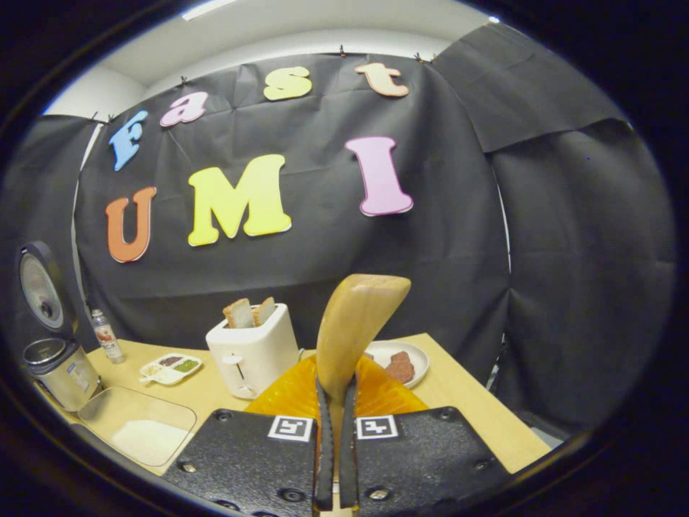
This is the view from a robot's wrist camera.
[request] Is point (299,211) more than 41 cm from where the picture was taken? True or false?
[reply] true
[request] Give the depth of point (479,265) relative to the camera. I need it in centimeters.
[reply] roughly 68.8 cm
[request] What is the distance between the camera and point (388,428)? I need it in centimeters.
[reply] roughly 5.7 cm
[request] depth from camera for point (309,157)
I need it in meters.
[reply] roughly 0.670 m
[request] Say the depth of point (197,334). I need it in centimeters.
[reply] roughly 62.4 cm
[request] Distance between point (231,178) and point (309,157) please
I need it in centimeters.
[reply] roughly 26.8 cm
